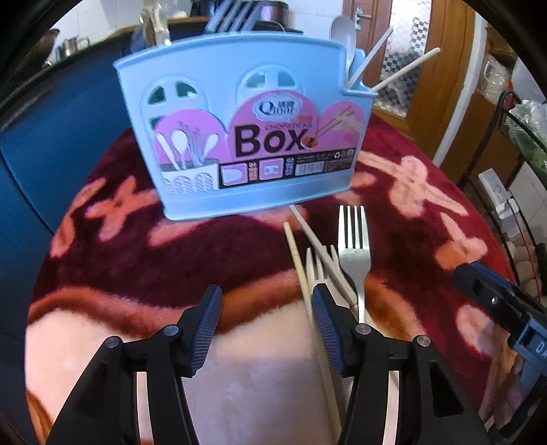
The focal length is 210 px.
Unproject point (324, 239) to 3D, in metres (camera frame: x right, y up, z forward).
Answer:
(0.042, -0.004, 0.157)

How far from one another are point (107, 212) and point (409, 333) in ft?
0.965

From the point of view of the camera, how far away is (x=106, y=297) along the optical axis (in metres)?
0.117

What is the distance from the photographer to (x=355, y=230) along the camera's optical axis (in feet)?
0.483

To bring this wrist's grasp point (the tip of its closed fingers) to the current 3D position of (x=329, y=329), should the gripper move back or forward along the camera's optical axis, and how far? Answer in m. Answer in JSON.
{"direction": "back", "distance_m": 0.046}

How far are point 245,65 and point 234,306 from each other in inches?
5.66

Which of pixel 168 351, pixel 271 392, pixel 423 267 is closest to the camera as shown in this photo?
pixel 168 351

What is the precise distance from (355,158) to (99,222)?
0.267 meters

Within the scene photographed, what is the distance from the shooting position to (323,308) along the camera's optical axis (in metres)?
0.095

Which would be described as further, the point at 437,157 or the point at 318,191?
the point at 437,157

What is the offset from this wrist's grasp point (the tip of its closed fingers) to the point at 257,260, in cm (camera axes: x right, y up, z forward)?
(-0.8, 1.7, 1.4)

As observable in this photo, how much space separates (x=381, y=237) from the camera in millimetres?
160

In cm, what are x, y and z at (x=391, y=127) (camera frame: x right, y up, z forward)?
(25.3, 21.9, 34.1)

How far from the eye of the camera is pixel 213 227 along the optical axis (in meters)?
0.166

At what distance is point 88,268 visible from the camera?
0.130 m

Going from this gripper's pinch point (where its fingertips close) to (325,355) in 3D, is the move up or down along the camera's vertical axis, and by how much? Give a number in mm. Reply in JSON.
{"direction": "down", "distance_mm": 35}

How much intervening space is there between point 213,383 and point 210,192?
5.34 inches

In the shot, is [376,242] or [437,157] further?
[437,157]

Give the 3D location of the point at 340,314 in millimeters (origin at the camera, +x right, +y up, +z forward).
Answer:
(32, -37, 88)

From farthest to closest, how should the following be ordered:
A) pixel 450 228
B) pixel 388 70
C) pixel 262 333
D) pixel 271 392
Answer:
pixel 388 70 → pixel 450 228 → pixel 262 333 → pixel 271 392

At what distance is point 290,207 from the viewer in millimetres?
180

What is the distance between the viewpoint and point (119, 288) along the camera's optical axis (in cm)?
12.4

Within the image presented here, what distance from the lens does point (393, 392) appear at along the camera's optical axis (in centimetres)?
8.5

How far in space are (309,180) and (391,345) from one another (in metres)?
0.145

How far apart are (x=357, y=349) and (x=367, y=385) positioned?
20 millimetres

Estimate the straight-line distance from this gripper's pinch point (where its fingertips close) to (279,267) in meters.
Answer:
0.018
